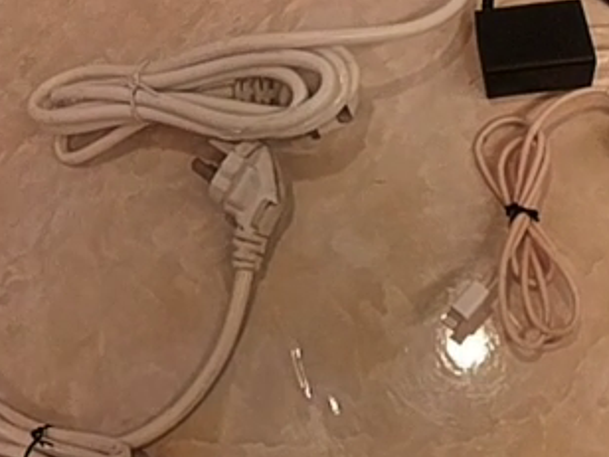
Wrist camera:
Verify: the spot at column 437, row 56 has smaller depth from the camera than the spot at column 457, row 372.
no

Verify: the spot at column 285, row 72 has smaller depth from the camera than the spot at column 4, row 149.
yes

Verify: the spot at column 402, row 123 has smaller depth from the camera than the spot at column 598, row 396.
no

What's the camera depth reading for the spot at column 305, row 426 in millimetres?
about 282 millimeters

